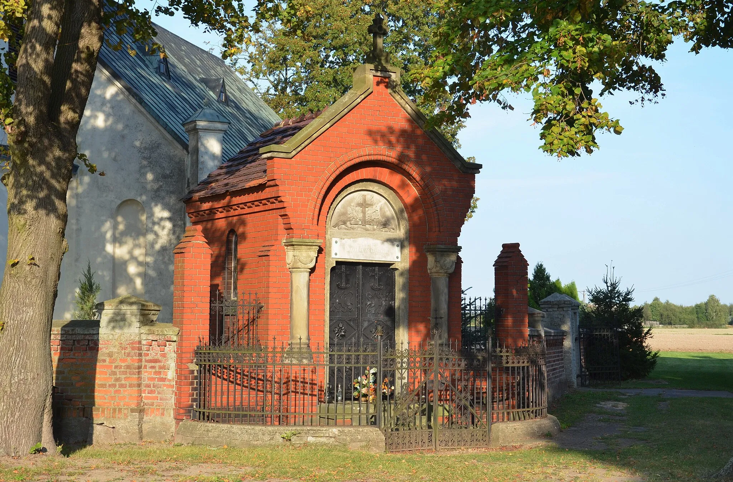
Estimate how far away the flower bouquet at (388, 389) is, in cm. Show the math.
Edges: (388, 377), (387, 399)
True size ≈ 37.6 cm
Size in the image = √((388 - 387)² + (399 - 377)²) = 22 px
Focal length ≈ 780 px
Distance from the camera = focal length × true size / size in the image = 780 × 37.6 / 22 = 1333.1 cm
